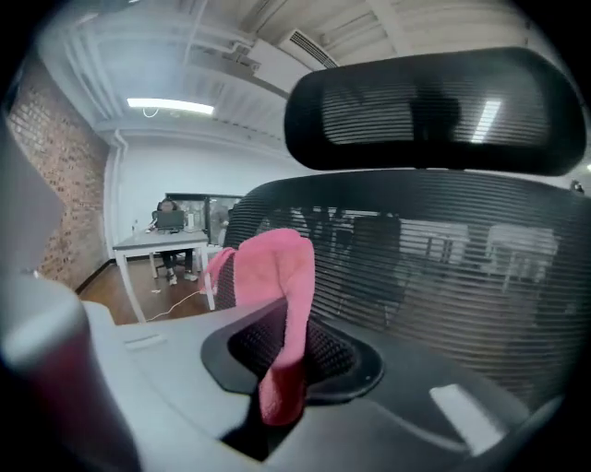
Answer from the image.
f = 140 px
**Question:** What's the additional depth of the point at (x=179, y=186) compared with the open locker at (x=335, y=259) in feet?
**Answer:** No open locker in view

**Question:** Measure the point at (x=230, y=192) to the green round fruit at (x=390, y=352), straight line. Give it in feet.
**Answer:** Not visible

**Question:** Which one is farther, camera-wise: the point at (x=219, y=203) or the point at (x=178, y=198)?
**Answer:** point at (x=219, y=203)

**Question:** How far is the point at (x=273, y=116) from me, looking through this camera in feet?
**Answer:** 7

